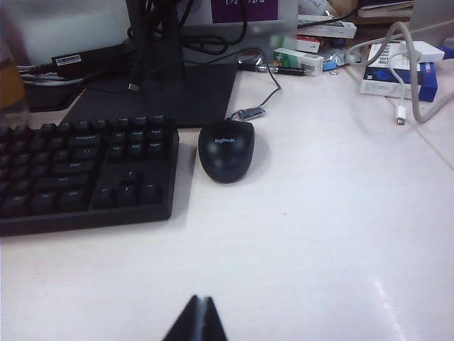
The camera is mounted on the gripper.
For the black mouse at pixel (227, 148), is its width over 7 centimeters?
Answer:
No.
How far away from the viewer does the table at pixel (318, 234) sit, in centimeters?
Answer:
Approx. 27.0 centimeters.
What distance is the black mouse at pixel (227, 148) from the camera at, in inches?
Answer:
Approx. 12.8 inches.
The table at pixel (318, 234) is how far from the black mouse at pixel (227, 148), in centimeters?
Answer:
Approx. 12.2 centimeters.
